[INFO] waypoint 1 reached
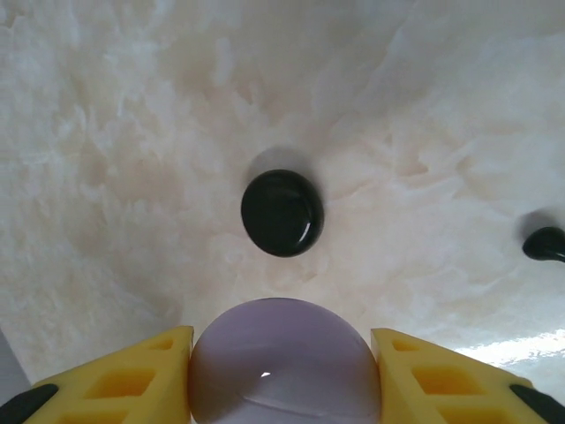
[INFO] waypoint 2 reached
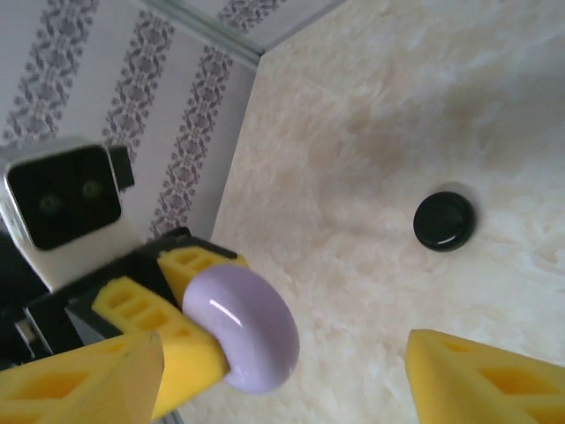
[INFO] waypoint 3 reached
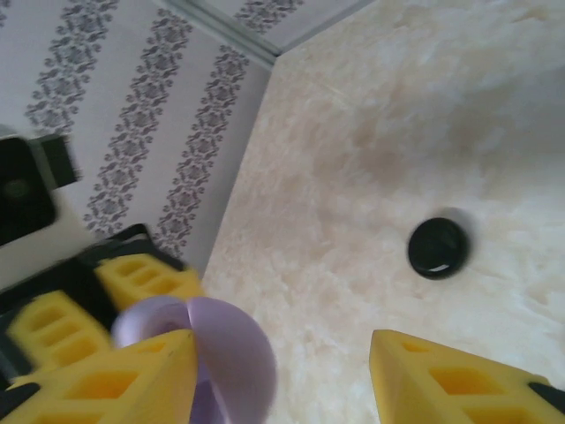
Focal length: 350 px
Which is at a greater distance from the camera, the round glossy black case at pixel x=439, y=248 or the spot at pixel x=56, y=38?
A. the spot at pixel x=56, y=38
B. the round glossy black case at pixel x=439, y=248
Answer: A
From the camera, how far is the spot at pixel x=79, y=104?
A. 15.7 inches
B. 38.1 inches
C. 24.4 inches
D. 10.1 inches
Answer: C
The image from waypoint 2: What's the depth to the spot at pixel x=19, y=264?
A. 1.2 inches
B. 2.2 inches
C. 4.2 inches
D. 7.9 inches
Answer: D
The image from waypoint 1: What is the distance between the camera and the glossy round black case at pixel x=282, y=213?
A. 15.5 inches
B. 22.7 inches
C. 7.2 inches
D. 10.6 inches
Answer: C
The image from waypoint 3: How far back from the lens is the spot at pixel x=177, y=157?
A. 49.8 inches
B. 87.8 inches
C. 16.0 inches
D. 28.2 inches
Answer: D
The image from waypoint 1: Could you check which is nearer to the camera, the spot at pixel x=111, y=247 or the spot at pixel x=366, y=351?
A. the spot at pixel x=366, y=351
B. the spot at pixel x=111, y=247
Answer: A
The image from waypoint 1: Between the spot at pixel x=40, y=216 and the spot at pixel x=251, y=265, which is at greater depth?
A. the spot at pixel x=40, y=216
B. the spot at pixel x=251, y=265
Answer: A
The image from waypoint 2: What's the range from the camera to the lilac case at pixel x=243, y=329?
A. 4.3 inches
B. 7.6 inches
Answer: A
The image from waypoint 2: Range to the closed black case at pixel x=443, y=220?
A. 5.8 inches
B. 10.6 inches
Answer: B
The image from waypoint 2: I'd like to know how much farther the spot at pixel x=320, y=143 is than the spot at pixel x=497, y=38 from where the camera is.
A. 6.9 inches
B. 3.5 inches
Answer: A
